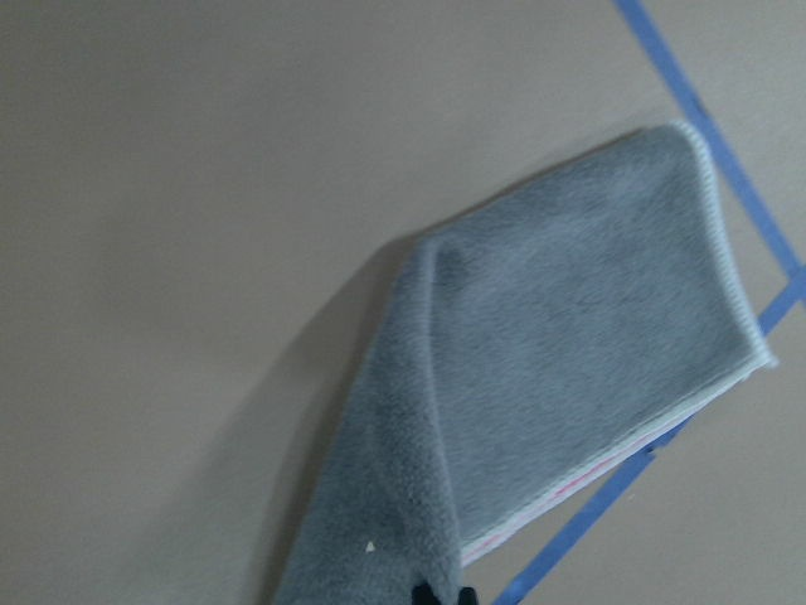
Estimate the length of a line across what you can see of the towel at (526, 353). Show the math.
Physical span ≈ 21.4 cm
Opposite edges: (302, 523), (719, 207)
Span in the image = sqrt((719 - 302)^2 + (523 - 207)^2) = 523 px
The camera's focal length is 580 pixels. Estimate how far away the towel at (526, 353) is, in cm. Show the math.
Distance = focal length * physical span / span in the image = 580 * 21.4 / 523 = 23.7 cm
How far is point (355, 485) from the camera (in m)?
0.20
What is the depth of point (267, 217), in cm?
20.6
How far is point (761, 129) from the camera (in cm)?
26.0
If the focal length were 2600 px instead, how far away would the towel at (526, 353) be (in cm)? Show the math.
Distance = focal length * physical span / span in the image = 2600 * 21.4 / 523 = 106.4 cm
